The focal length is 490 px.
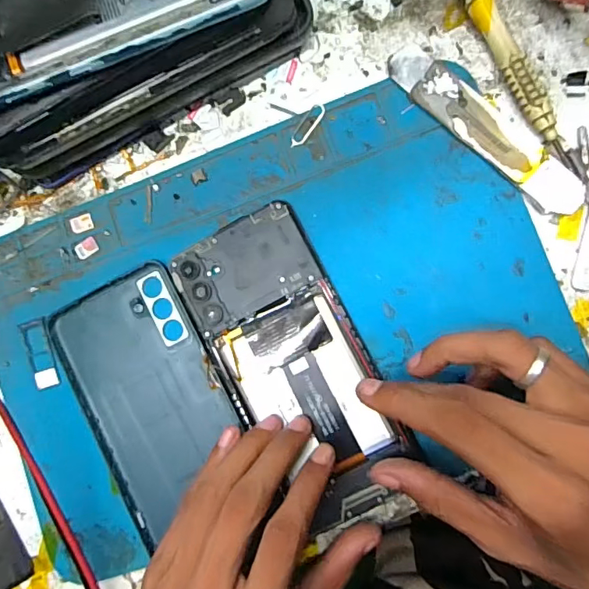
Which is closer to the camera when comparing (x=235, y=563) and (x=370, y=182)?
(x=235, y=563)

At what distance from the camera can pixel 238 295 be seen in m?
0.26

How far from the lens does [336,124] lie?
0.26 meters

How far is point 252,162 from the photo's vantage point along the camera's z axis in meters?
0.26

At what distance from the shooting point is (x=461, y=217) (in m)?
0.25

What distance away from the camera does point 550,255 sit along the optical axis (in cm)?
24.2

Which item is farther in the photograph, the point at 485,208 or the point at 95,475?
the point at 95,475

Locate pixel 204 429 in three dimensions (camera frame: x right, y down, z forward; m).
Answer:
(-0.048, 0.071, 0.263)

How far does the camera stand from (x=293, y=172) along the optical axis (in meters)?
0.26

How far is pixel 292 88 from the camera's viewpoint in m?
0.26

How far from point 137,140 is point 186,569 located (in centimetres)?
21.3

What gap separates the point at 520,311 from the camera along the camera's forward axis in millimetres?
241

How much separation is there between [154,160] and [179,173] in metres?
0.02

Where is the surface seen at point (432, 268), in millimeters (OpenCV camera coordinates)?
(69, -13, 248)

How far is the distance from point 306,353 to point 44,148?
0.16 meters

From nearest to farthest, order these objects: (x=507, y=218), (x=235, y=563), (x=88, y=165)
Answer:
1. (x=235, y=563)
2. (x=507, y=218)
3. (x=88, y=165)

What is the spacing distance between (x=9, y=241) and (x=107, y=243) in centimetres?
6.0

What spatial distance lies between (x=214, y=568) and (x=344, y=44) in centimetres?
25.5

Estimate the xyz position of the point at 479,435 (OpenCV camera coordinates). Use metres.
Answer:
(0.066, 0.050, 0.177)

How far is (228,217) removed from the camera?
0.27m

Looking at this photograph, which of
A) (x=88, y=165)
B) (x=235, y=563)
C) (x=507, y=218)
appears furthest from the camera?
(x=88, y=165)

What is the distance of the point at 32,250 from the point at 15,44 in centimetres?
11.7
